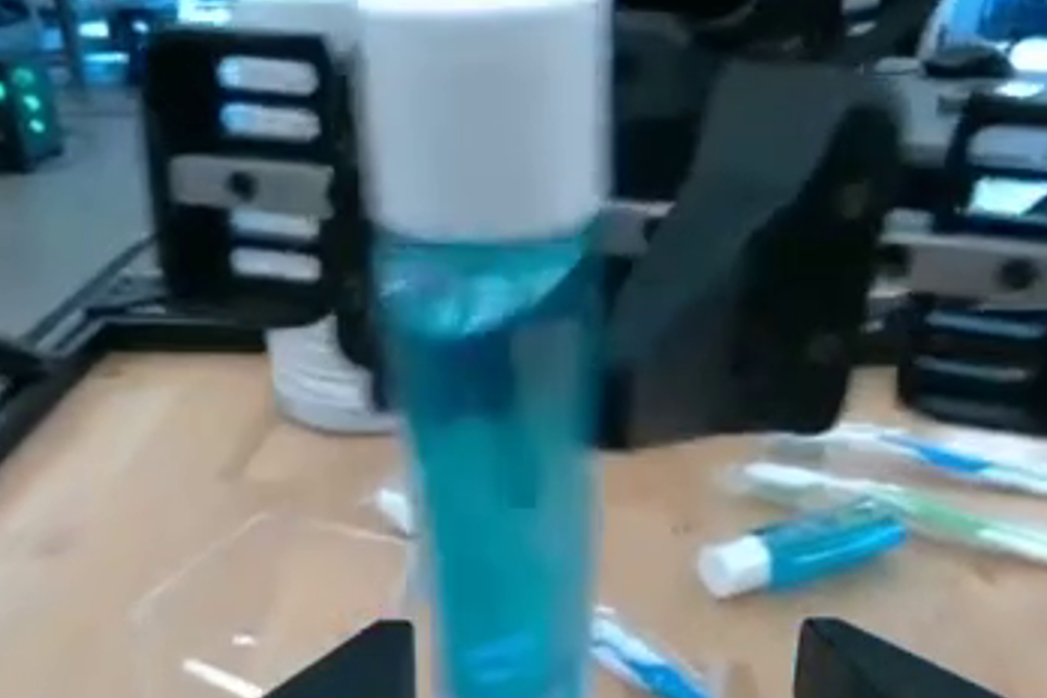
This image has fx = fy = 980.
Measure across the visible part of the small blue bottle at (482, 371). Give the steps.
Actual span: about 2.1 cm
Edge pixels: (392, 371), (597, 371)
Apparent span = 597 - 392 = 205 px
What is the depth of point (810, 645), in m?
0.102
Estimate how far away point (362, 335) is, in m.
0.181
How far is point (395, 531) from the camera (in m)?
0.438
